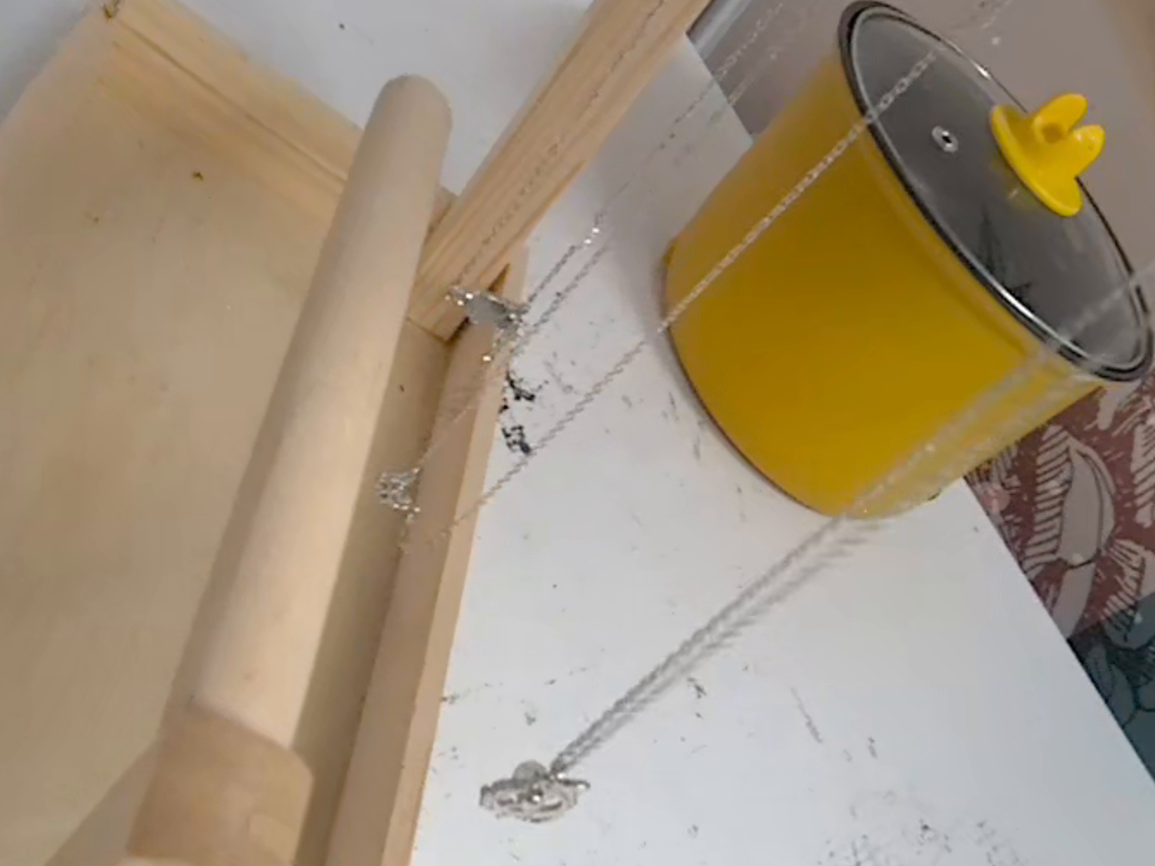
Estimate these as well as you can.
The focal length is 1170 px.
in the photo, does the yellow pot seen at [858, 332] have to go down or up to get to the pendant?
down

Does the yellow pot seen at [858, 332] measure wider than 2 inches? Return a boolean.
true

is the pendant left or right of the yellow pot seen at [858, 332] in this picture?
left

